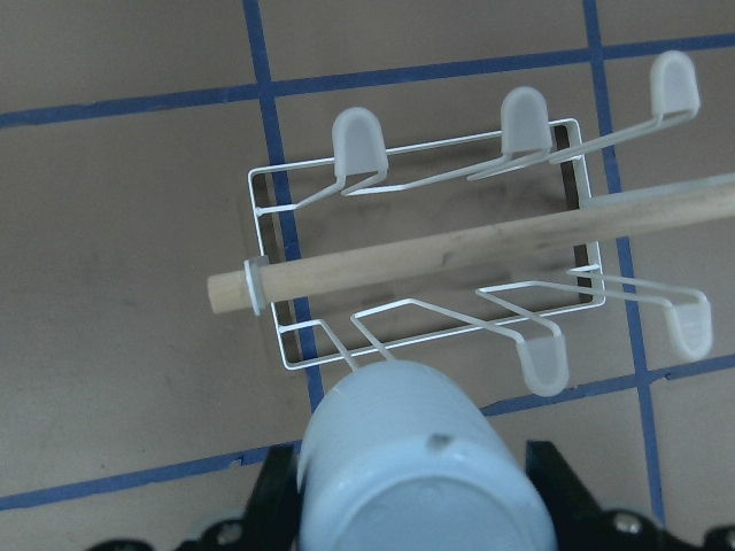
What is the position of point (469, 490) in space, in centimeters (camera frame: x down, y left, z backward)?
(5.1, -2.2, -12.3)

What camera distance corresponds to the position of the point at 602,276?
384 mm

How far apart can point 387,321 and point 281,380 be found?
0.271 feet

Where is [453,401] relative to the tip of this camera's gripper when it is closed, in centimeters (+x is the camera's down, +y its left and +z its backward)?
(-2.1, -1.3, -0.1)

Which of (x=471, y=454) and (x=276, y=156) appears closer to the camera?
(x=471, y=454)

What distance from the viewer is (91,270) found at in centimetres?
34.3

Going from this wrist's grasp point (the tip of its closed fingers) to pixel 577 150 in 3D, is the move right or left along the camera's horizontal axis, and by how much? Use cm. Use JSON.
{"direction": "right", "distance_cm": 10.6}

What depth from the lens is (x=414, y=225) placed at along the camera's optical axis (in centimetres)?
37.0

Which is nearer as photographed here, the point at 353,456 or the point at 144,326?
the point at 353,456

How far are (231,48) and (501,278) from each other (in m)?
0.241

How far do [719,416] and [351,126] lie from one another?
384mm

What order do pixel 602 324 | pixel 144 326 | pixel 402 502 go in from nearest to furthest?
pixel 402 502 < pixel 144 326 < pixel 602 324

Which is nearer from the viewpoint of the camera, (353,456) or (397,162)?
(353,456)

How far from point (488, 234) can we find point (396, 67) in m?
0.213

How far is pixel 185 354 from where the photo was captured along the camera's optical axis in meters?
0.353

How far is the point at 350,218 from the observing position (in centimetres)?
36.4

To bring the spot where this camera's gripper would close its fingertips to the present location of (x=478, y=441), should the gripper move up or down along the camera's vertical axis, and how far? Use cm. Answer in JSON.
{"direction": "up", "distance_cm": 1.8}

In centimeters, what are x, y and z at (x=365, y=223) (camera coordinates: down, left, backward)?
(-3.4, 0.6, -36.5)

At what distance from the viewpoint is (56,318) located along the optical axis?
341mm

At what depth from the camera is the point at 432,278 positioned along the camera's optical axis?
0.373 meters

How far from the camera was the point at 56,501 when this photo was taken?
345mm

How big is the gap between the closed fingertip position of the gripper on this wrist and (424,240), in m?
0.080

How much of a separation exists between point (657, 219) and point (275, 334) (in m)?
0.244

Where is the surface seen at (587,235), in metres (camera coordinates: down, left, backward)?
(-0.014, -0.080, -0.199)

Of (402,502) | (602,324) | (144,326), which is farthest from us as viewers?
(602,324)

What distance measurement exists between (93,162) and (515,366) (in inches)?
12.52

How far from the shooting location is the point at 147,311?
349 mm
